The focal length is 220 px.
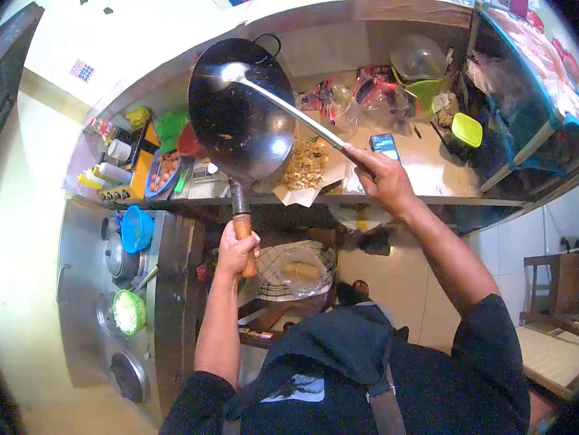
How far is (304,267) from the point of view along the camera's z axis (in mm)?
975

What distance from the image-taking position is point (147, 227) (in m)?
0.90

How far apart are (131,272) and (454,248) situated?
125.0 cm

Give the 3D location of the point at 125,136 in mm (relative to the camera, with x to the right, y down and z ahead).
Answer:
(-812, -408, 837)

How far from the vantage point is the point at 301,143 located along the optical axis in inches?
28.66

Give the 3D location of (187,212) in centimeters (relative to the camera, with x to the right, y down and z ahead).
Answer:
(-50.7, -2.4, 103.7)

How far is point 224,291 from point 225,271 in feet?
0.14

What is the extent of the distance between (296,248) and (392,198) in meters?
0.71

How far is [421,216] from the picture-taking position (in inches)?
12.24

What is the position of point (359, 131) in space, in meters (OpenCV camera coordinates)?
(0.227, -0.277, 0.660)

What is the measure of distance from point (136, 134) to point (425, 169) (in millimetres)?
1233

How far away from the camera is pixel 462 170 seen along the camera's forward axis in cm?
54.3

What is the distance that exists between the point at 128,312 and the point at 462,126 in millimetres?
1444

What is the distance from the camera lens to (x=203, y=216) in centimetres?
117.9

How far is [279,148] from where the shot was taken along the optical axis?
1.962 ft

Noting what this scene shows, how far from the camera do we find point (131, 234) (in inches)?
34.74

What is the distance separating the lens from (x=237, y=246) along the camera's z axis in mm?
422

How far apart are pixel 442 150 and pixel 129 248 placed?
1.37 meters
